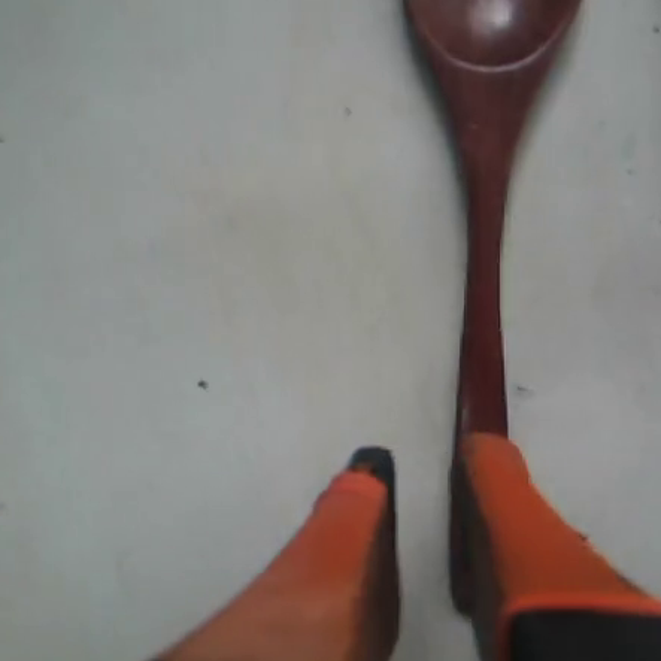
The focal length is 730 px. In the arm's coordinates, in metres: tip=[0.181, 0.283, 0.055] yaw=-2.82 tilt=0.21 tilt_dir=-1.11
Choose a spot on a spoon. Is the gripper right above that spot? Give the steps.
Spoon: at (488, 32)
Going straight down, the gripper lands at: (431, 402)
Error right in the image ≈ 0.011 m
Error up in the image ≈ 0.087 m
Image right, in the arm's axes = (cos(yaw), sin(yaw)) = (cos(-2.82), sin(-2.82)) = (-0.949, -0.316)
Image up, in the arm's axes = (-sin(yaw), cos(yaw)) = (0.316, -0.949)
Move = error right × image right + error up × image up = 0.011 × (-0.949, -0.316) + 0.087 × (0.316, -0.949) = (0.017, -0.086) m
Target = tip + move = (0.181, 0.283) + (0.017, -0.086) = (0.198, 0.197) m
Distance to move = √(0.017² + (-0.086)²) = 0.088 m
Lined up (within 0.02 m)? 0.088 ≥ 0.02, so no
